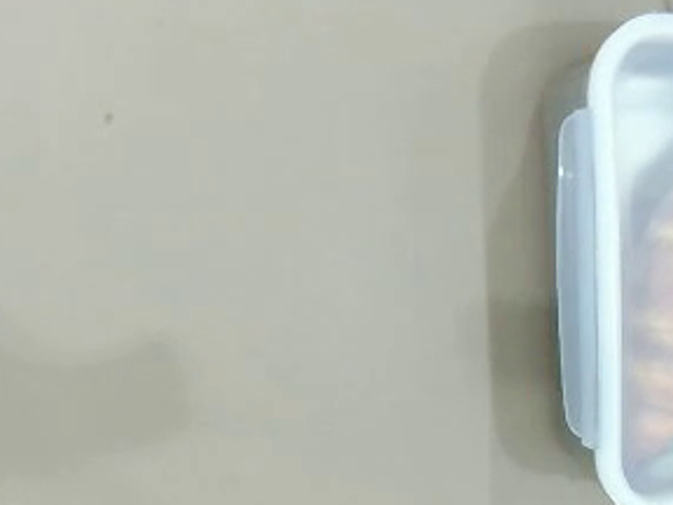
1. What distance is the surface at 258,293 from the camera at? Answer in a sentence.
It's 324mm away.
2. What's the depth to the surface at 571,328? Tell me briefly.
349mm from the camera.
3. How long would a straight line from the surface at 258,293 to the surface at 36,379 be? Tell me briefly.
Roughly 92mm.
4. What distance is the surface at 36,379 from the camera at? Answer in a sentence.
I'd say 305mm.
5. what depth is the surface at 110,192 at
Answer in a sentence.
It's about 307mm away.
